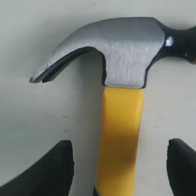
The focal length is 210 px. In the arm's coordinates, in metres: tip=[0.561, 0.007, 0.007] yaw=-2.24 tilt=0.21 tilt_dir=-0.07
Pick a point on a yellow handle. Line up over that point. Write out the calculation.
Yellow handle: pixel (118, 143)
Where the gripper would land: (121, 153)
Gap right in the image: about -0.002 m
Gap up in the image: about 0.005 m
Image right, in the arm's axes = (cos(yaw), sin(yaw)) = (cos(-2.24), sin(-2.24)) = (-0.620, -0.784)
Image up, in the arm's axes = (-sin(yaw), cos(yaw)) = (0.784, -0.620)
Move = gap right * image right + gap up * image up = -0.002 * (-0.620, -0.784) + 0.005 * (0.784, -0.620) = (0.005, -0.002) m
Goal = tip + move = (0.561, 0.007) + (0.005, -0.002) = (0.566, 0.005) m
Distance to move = sqrt(0.005^2 + (-0.002)^2) = 0.005 m
Lined up already (within 0.02 m)? 0.005 < 0.02, so yes
